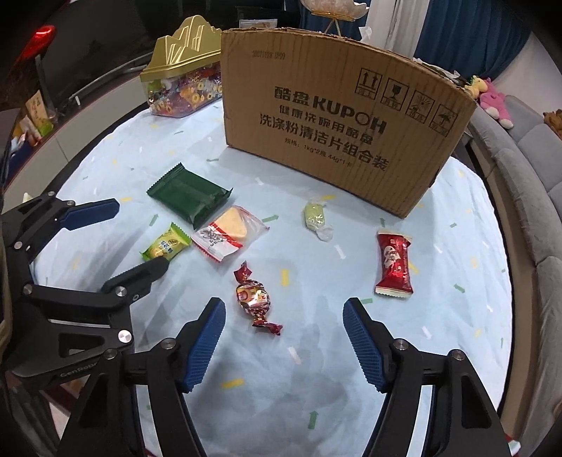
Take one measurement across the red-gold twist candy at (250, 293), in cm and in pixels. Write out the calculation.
Physical size ≈ 5.6 cm
Edge pixels: (236, 270), (276, 335)
Apparent size = √((276 − 236)² + (335 − 270)²) = 76 px
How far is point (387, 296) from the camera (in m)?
0.166
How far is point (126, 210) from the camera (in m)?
0.194
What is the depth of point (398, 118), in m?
0.133
